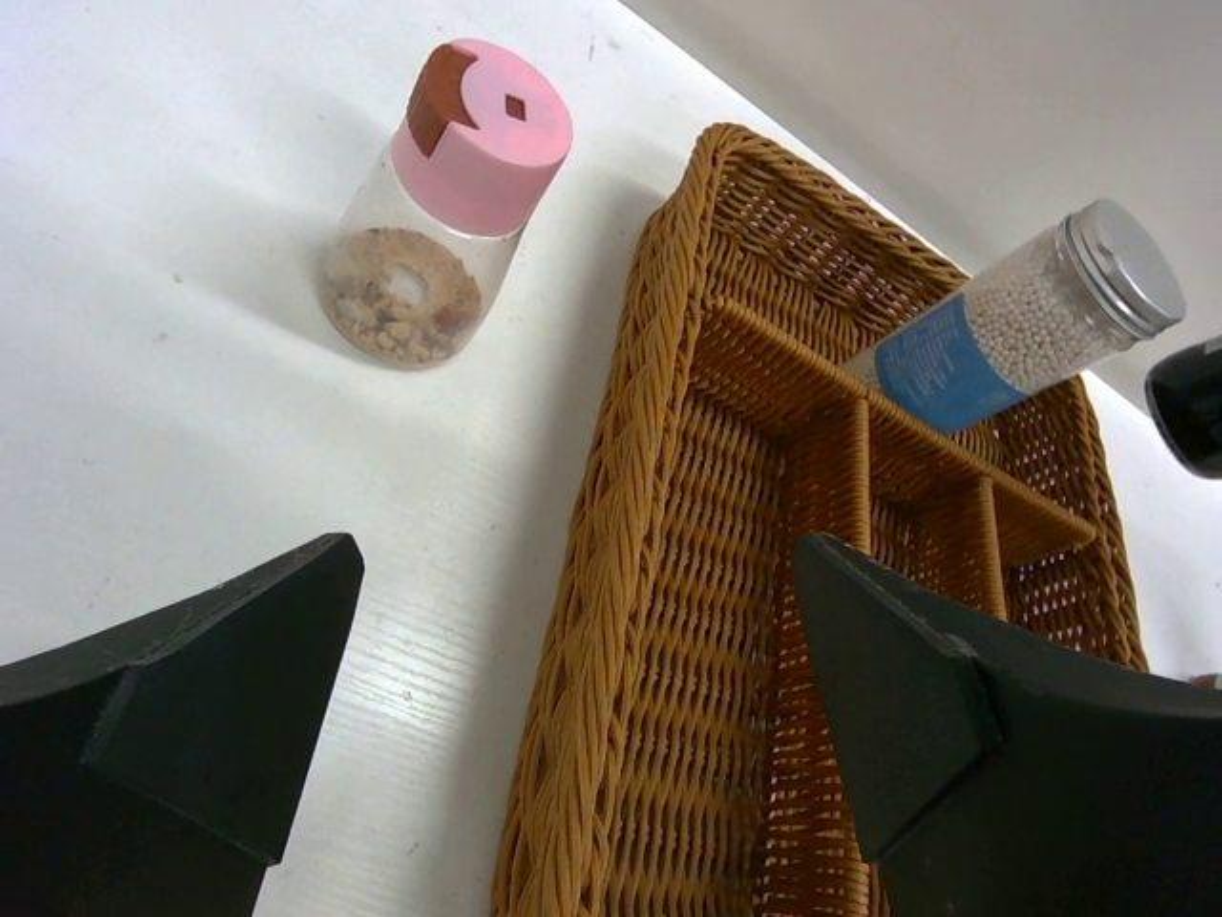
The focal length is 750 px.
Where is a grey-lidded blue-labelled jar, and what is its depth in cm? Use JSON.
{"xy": [1089, 291], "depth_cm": 28.5}
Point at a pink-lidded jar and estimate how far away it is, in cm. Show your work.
Location: (417, 262)
Endpoints: (370, 354), (519, 57)
Apparent size = sqrt((519 - 370)^2 + (354 - 57)^2) = 332 px
True size: about 11.5 cm
Distance = focal length * true size / apparent size = 750 * 11.5 / 332 = 26.0 cm
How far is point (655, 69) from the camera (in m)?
0.460
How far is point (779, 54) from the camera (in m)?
0.507
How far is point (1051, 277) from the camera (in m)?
0.294
